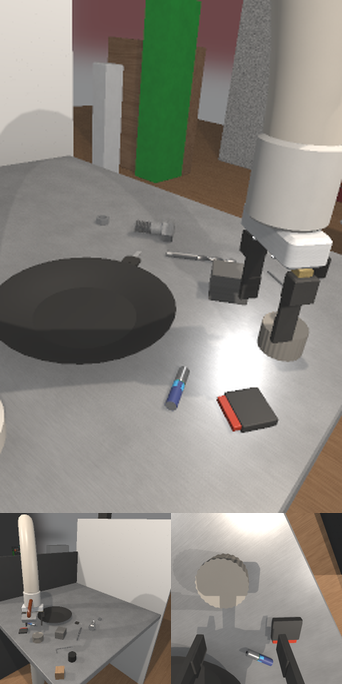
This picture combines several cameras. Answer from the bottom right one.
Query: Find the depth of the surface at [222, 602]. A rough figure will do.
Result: ~11 cm
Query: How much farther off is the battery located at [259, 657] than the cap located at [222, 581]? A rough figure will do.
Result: ~8 cm
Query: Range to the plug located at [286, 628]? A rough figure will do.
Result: ~16 cm
